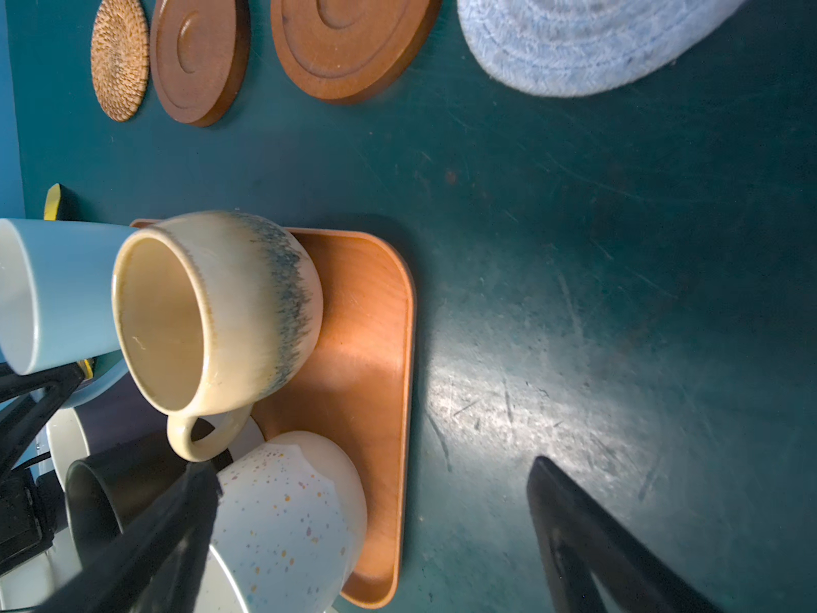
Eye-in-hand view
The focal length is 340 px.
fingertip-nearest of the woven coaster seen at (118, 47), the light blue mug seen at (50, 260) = the light blue mug
